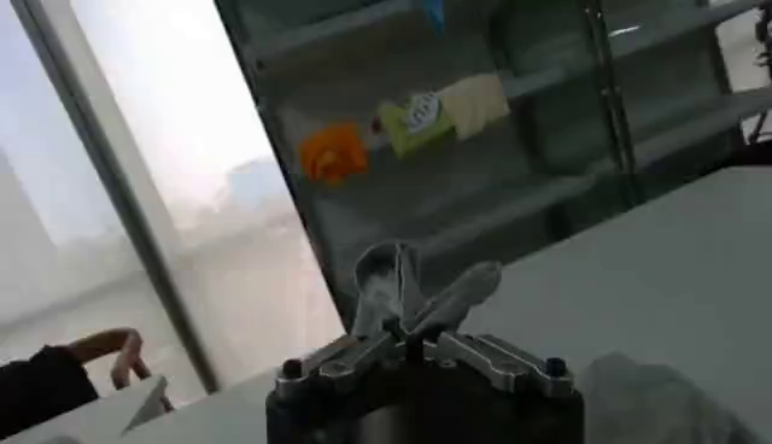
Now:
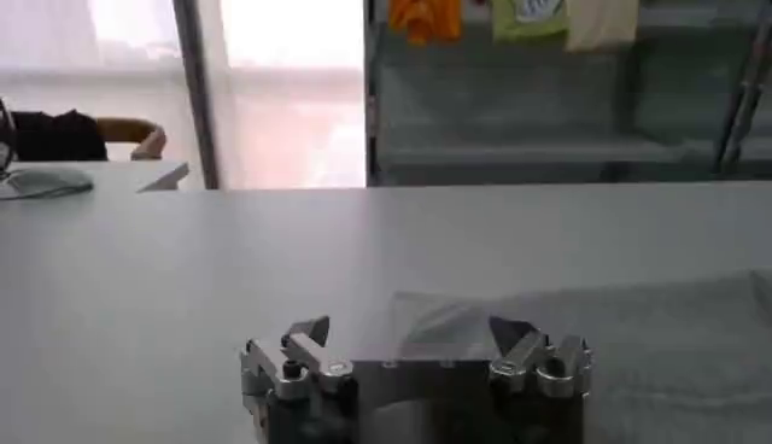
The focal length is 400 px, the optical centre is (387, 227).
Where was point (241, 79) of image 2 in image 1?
[196, 252]
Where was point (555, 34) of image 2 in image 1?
[447, 130]
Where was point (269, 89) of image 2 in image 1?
[225, 254]
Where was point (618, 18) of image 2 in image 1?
[488, 101]
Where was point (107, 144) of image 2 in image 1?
[86, 363]
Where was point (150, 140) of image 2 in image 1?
[127, 348]
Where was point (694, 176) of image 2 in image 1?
[613, 193]
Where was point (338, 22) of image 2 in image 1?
[266, 176]
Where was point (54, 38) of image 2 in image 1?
[14, 285]
